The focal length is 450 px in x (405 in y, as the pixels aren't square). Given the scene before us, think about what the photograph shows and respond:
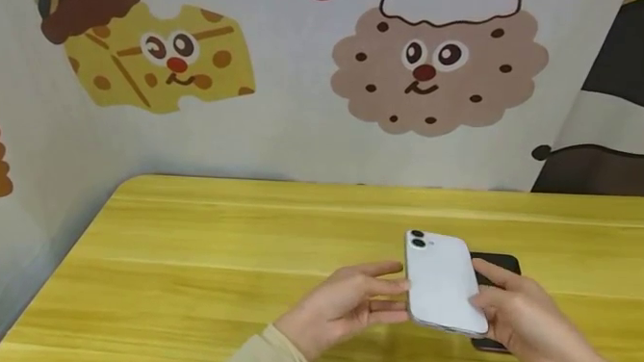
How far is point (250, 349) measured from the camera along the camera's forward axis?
15.09 inches

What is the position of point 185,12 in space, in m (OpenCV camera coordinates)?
(-0.178, -0.243, 0.573)

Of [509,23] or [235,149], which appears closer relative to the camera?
[509,23]

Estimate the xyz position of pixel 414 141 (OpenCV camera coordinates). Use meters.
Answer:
(0.139, -0.066, 0.679)

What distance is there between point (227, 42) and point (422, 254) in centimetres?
39.1

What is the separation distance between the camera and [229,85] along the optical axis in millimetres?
650

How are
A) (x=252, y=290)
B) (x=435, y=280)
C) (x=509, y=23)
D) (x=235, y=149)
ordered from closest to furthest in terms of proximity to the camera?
(x=435, y=280)
(x=509, y=23)
(x=252, y=290)
(x=235, y=149)

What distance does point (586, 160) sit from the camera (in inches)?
27.51

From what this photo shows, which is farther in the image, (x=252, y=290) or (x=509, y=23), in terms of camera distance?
(x=252, y=290)

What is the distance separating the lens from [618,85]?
609mm

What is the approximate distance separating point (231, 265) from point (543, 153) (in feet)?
1.606

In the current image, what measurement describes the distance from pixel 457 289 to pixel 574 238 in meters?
0.300

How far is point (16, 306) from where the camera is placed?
0.622m

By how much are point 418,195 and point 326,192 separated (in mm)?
148

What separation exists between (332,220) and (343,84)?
22.1 centimetres

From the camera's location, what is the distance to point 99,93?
0.672 m

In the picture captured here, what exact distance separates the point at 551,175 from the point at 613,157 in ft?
0.299

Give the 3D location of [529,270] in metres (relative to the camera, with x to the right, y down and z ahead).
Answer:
(0.272, 0.129, 0.603)

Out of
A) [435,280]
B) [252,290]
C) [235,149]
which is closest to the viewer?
[435,280]

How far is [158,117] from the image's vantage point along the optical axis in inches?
28.07

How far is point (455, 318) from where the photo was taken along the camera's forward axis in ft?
1.340

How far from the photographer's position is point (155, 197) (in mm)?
739
